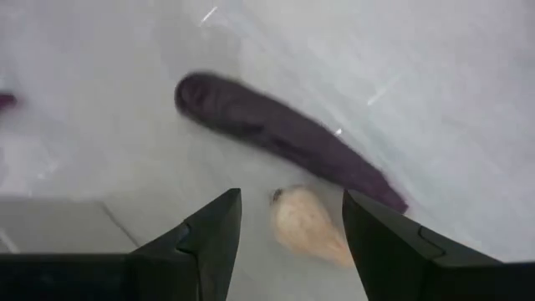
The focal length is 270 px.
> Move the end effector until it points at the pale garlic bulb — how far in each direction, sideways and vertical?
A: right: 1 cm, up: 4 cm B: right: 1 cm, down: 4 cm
B
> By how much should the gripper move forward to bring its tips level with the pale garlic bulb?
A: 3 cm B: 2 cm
A
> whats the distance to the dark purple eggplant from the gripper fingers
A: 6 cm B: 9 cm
A
